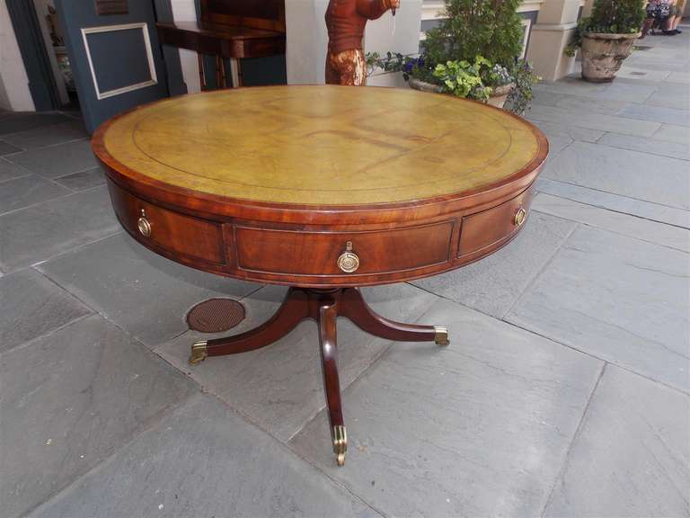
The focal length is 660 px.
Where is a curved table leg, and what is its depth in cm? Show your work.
Position in the image: (332, 377)
Opposite edges: (325, 298), (340, 465)
Apparent size = sqrt((340 - 325)^2 + (465 - 298)^2) = 168 px
True size: about 47.3 cm
Depth = focal length * true size / apparent size = 660 * 47.3 / 168 = 185.8 cm
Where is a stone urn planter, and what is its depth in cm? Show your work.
Position in the image: (437, 89)
Opposite edges: (408, 84), (508, 95)
Apparent size = sqrt((508 - 408)^2 + (95 - 84)^2) = 101 px
True size: about 56.5 cm
Depth = focal length * true size / apparent size = 660 * 56.5 / 101 = 369.2 cm
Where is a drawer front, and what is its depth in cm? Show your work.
Position in the image: (335, 246)
Opposite edges: (236, 254), (448, 246)
Apparent size = sqrt((448 - 236)^2 + (254 - 246)^2) = 212 px
True size: about 43.8 cm
Depth = focal length * true size / apparent size = 660 * 43.8 / 212 = 136.4 cm
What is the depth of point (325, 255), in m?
1.365
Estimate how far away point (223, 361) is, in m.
2.076
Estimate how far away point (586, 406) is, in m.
1.932
